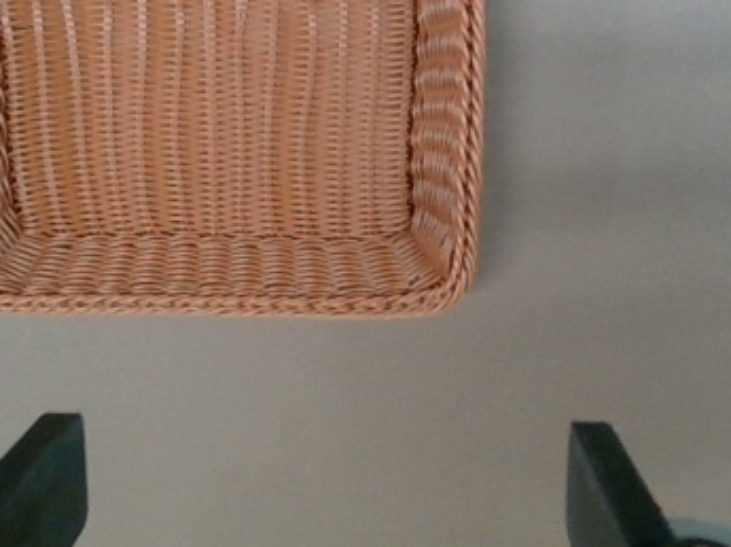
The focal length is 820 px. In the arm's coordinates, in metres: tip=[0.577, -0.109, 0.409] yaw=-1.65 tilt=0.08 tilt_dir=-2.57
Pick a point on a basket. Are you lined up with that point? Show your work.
Basket: pixel (176, 113)
Going straight down, the gripper lands at: (334, 154)
Error right in the picture ≈ -0.106 m
Error up in the picture ≈ 0.031 m
Picture right, in the arm's axes = (cos(yaw), sin(yaw)) = (cos(-1.65), sin(-1.65)) = (-0.079, -0.997)
Picture up, in the arm's axes = (-sin(yaw), cos(yaw)) = (0.997, -0.079)
Move = error right × picture right + error up × picture up = -0.106 × (-0.079, -0.997) + 0.031 × (0.997, -0.079) = (0.039, 0.103) m
New position = tip + move = (0.577, -0.109) + (0.039, 0.103) = (0.616, -0.006) m
Length of the move = √(0.039² + 0.103²) = 0.110 m
Lined up (within 0.02 m)? 0.110 ≥ 0.02, so no
